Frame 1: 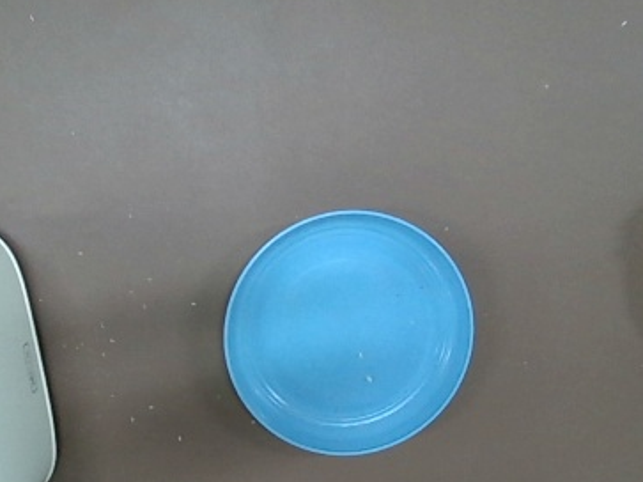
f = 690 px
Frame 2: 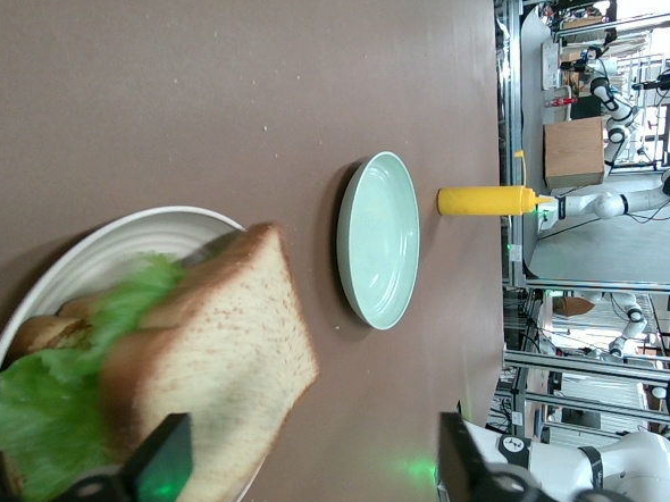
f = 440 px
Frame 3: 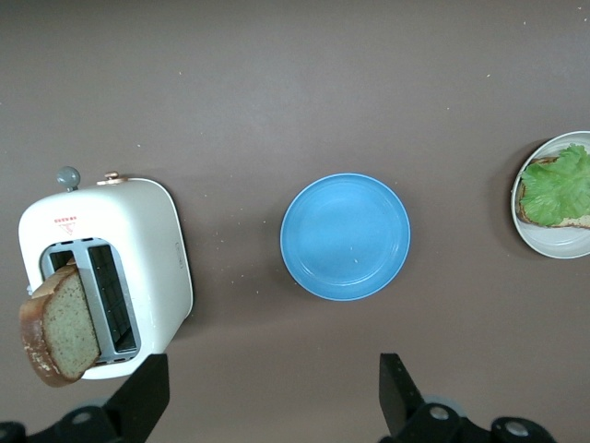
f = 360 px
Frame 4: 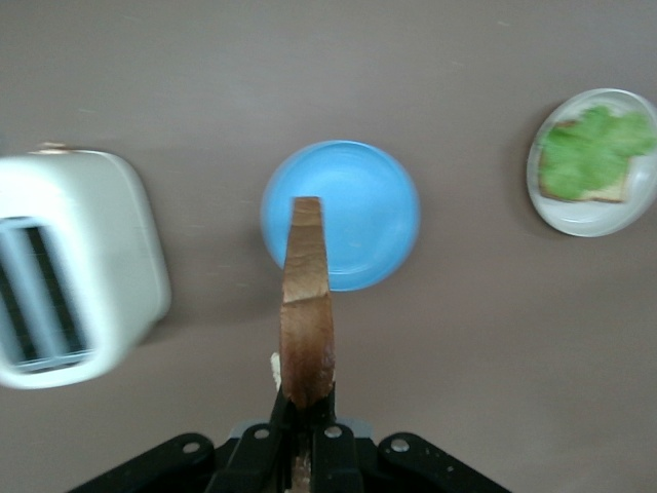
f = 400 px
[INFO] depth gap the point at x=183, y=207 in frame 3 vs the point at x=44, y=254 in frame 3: 156 millimetres
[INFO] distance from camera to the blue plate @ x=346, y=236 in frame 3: 556 millimetres
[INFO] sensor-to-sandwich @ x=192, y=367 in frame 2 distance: 194 millimetres
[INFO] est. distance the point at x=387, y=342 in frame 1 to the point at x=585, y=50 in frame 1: 275 millimetres
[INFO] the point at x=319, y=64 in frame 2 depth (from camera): 417 millimetres
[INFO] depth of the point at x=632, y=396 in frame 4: 673 millimetres
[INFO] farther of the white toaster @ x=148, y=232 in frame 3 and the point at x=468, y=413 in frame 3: the point at x=468, y=413 in frame 3
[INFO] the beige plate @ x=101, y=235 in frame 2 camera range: 211 millimetres
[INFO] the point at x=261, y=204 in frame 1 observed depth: 544 millimetres
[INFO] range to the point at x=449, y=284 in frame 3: 587 millimetres
